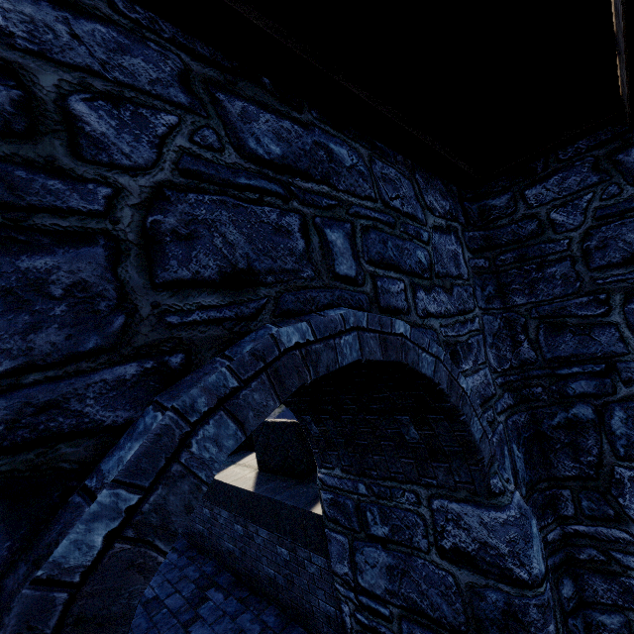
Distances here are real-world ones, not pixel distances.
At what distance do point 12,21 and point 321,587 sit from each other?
564cm

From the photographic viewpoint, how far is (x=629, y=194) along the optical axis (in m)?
3.06

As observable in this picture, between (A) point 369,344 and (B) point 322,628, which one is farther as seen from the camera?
(B) point 322,628

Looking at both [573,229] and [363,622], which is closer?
[573,229]

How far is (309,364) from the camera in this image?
4.94ft

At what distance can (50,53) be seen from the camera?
3.65 feet

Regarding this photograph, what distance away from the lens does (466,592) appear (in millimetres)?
2775

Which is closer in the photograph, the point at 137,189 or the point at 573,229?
the point at 137,189

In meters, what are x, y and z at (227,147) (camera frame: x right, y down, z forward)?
(-0.44, -0.84, 1.56)

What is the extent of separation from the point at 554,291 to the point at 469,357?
144 centimetres

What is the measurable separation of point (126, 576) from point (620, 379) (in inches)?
167

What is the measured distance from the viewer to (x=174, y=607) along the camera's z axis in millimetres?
5324

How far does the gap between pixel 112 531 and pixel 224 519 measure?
246 inches

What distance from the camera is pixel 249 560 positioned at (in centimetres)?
548

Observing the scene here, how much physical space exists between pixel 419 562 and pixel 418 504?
0.58 metres

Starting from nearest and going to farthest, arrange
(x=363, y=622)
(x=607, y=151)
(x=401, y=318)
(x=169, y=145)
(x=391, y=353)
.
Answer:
(x=169, y=145) → (x=391, y=353) → (x=401, y=318) → (x=607, y=151) → (x=363, y=622)

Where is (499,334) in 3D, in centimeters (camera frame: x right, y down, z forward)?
(211, 20, 366)

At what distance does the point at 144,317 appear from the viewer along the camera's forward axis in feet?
3.76

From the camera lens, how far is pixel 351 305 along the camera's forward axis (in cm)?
196

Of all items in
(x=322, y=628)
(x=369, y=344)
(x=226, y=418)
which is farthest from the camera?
(x=322, y=628)

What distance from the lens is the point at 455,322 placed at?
2982 millimetres

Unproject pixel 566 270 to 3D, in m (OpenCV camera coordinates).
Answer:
(2.70, -0.50, 3.44)

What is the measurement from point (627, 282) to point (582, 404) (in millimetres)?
1322
